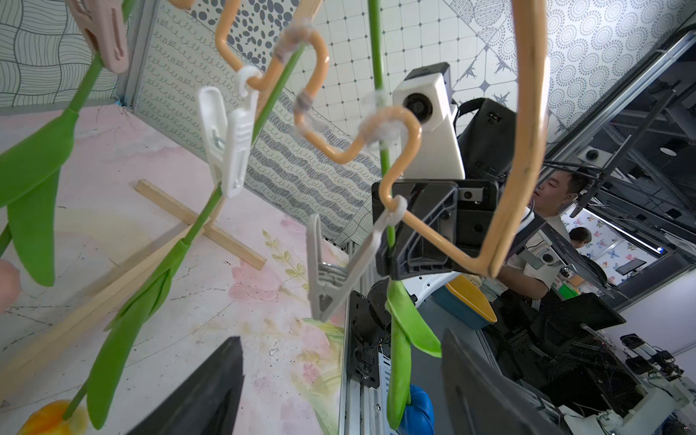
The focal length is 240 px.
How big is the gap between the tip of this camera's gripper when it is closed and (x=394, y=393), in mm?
118

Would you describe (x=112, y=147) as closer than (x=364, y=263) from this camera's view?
No

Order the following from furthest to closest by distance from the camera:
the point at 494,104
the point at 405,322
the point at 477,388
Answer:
the point at 494,104
the point at 405,322
the point at 477,388

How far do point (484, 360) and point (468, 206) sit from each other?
0.140 metres

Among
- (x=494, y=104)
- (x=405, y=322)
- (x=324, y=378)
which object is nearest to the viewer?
(x=405, y=322)

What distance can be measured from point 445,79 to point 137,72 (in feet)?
2.607

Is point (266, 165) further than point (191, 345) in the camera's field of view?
Yes

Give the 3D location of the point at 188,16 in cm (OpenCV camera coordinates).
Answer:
(-36.6, -43.4, 57.9)

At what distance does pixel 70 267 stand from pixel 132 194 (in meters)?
0.167

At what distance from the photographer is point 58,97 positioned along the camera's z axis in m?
0.512

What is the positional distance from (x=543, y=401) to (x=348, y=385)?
2.462ft

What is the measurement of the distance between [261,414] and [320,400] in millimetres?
99

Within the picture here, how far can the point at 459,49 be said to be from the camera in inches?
22.15

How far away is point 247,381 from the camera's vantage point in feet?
1.144

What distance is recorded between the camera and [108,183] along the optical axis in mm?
438

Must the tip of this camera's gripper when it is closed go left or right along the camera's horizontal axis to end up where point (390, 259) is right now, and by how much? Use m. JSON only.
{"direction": "right", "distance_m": 0.028}

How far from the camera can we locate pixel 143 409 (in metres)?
0.270

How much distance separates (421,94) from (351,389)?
1.516ft

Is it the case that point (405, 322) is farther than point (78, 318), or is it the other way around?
point (78, 318)

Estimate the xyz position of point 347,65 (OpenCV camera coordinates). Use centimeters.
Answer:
(1.2, -33.4, 59.4)

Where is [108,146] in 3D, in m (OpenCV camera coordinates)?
(-0.474, -0.123, 0.493)

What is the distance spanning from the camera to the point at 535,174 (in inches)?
3.20

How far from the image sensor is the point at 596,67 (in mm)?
568

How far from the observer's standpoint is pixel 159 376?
0.297 meters

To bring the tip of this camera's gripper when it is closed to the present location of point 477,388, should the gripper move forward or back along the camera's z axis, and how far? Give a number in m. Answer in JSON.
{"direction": "back", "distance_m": 0.023}

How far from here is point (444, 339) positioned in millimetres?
97

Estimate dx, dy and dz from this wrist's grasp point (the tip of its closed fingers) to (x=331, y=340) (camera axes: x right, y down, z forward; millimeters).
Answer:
(-23, 189, 392)
